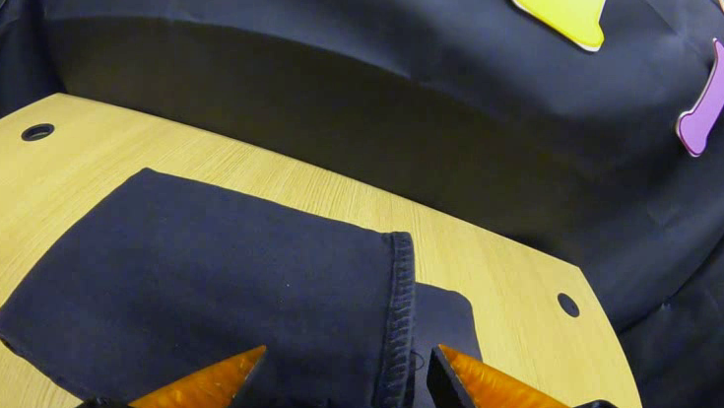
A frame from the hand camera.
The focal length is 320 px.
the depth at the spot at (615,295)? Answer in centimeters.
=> 61.1
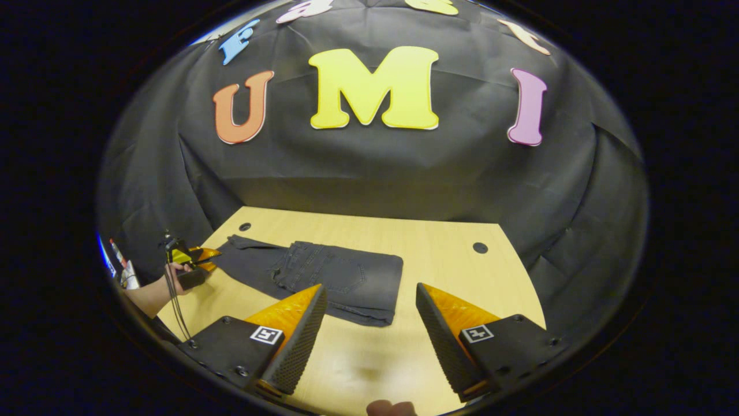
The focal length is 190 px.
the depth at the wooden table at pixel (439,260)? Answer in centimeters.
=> 50.6
